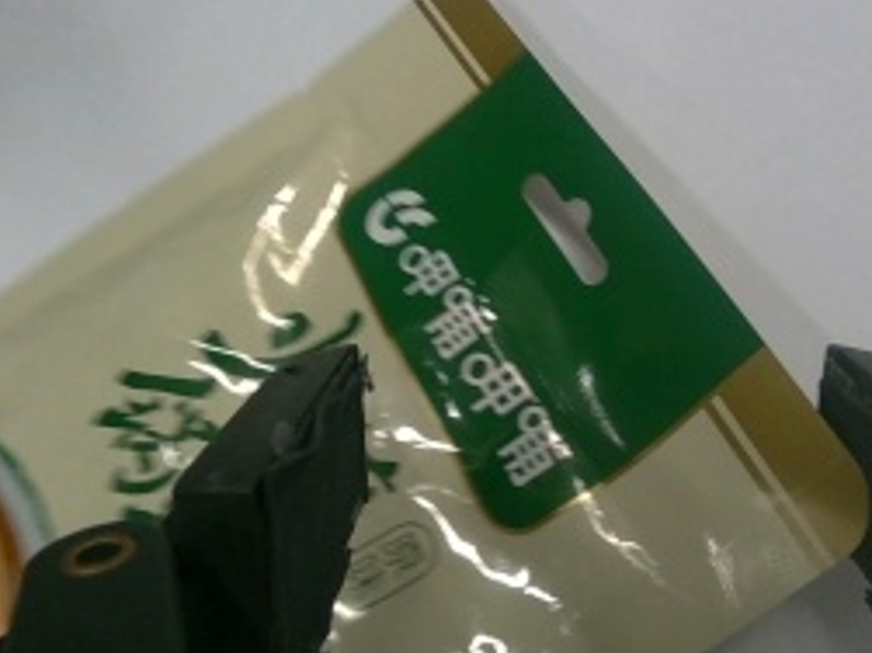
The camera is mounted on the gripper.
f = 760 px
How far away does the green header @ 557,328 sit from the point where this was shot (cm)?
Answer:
12.0
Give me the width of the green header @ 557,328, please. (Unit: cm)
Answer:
4.7
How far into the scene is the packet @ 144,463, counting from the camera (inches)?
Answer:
5.0
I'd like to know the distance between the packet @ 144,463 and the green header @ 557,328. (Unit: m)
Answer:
0.073
